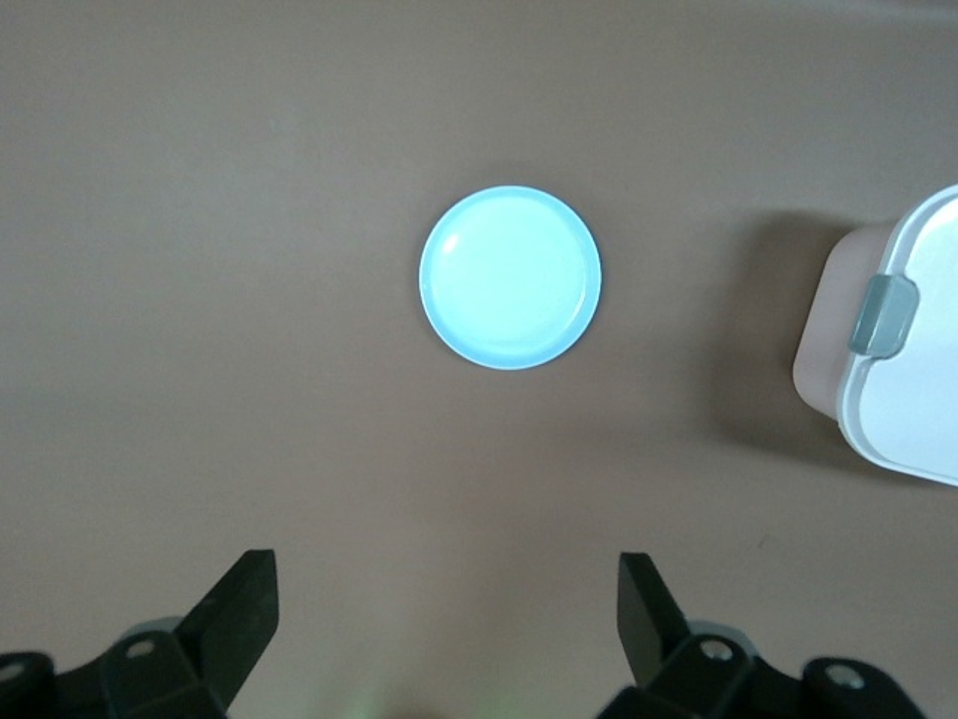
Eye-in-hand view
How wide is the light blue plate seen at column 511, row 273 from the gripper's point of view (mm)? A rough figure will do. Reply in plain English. Around 187 mm across.
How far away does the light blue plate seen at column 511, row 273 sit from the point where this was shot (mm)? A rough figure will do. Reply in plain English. About 608 mm from the camera.
